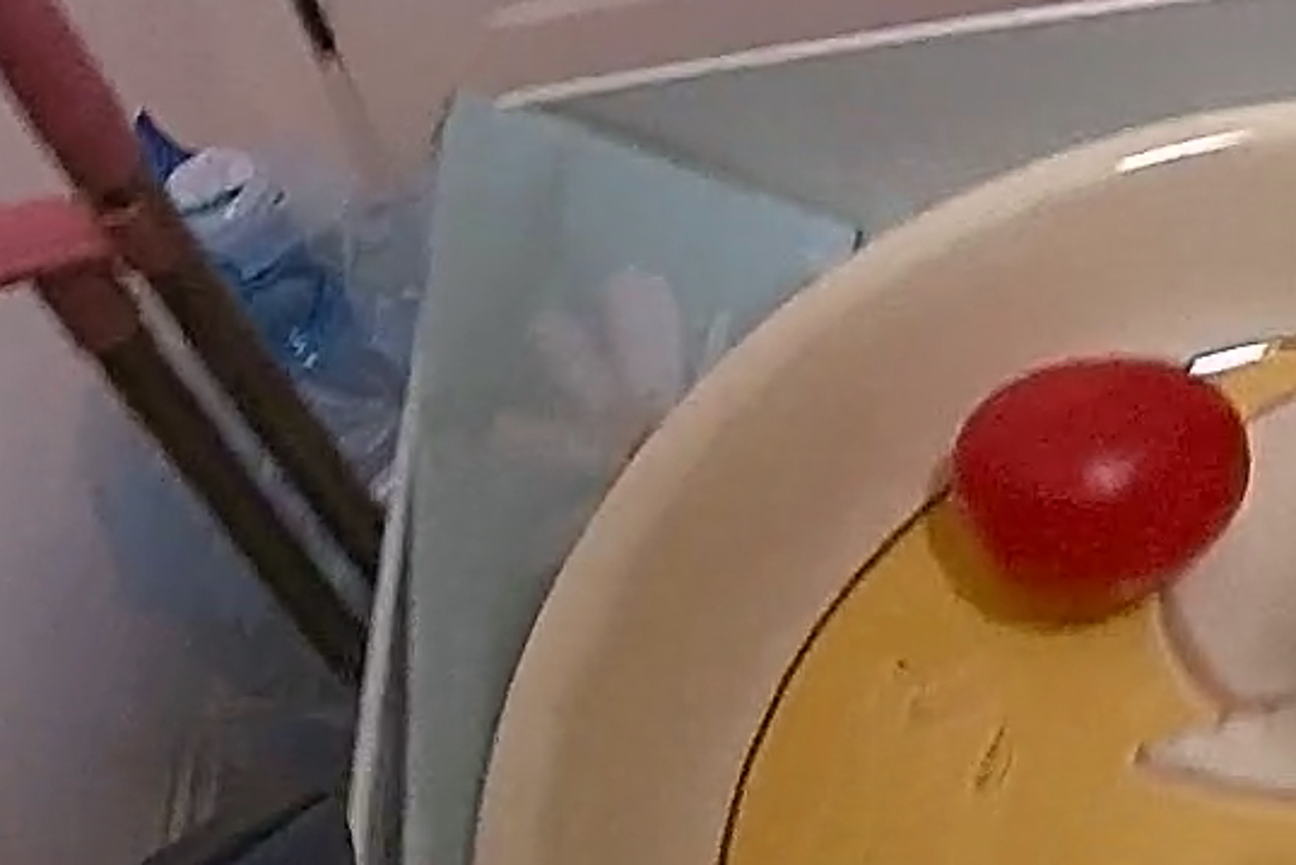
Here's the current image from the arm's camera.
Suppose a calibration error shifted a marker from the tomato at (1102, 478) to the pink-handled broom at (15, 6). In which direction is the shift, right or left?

left

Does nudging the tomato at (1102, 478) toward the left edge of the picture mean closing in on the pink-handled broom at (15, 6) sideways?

yes

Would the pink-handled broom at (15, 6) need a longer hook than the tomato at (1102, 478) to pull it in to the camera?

yes

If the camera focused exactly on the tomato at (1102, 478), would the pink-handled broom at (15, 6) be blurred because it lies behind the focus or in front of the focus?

behind the focus

